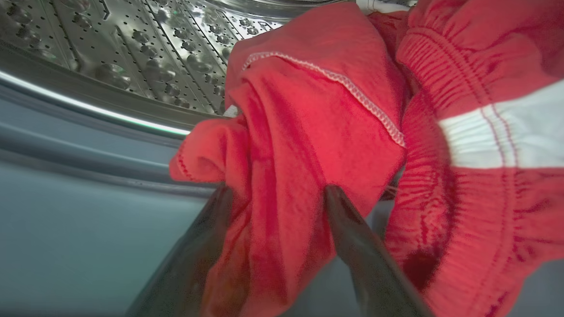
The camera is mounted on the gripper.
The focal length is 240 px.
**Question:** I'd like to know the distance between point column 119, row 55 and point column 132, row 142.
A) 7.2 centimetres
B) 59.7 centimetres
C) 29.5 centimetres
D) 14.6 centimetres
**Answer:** D)

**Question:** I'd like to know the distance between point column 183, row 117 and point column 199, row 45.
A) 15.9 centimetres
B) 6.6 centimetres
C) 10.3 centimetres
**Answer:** A)

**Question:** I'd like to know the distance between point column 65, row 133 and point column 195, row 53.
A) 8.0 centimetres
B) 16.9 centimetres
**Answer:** B)

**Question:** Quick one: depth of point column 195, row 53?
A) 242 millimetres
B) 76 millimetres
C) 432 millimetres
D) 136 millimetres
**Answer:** A)

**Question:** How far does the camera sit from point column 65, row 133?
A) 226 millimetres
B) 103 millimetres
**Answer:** B)

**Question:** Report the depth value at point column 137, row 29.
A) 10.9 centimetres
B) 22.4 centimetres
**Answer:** B)

